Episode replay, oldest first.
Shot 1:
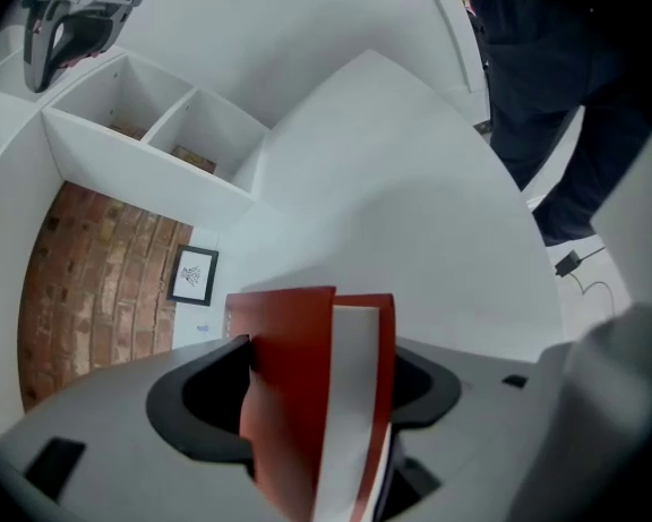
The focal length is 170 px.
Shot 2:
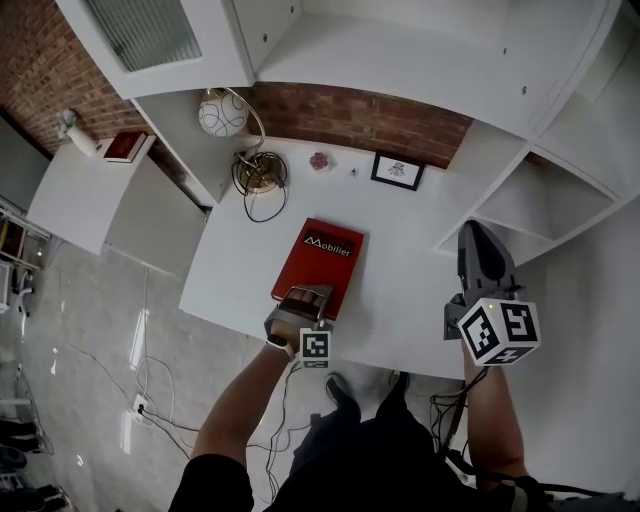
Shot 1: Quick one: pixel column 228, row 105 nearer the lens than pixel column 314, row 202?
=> No.
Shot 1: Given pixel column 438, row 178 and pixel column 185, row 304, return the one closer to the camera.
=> It looks like pixel column 438, row 178 is nearer.
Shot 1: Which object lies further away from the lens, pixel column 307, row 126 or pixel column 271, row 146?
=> It would be pixel column 271, row 146.
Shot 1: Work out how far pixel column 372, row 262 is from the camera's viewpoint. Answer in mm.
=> 155 mm, roughly.
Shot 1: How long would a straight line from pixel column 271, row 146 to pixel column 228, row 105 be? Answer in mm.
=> That's roughly 185 mm.
